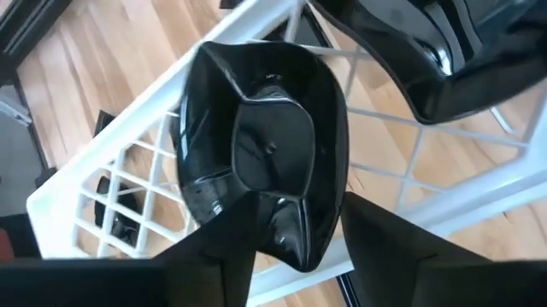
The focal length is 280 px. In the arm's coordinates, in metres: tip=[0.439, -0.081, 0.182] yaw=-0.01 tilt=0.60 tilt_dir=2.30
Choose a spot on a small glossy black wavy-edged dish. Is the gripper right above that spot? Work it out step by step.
Small glossy black wavy-edged dish: pixel (260, 184)
Where the gripper would land: (301, 201)
Offset right in the picture ~ -0.015 m
Offset up in the picture ~ 0.007 m
Picture right, in the arm's axes = (cos(yaw), sin(yaw)) = (cos(-0.01), sin(-0.01)) = (1.000, -0.010)
Picture up, in the arm's axes = (-sin(yaw), cos(yaw)) = (0.010, 1.000)
Move = offset right * picture right + offset up * picture up = -0.015 * (1.000, -0.010) + 0.007 * (0.010, 1.000) = (-0.015, 0.007) m
Goal = tip + move = (0.439, -0.081) + (-0.015, 0.007) = (0.424, -0.074) m
Length of the move = sqrt((-0.015)**2 + 0.007**2) = 0.017 m
Lined up (within 0.02 m)? 0.017 < 0.02, so yes
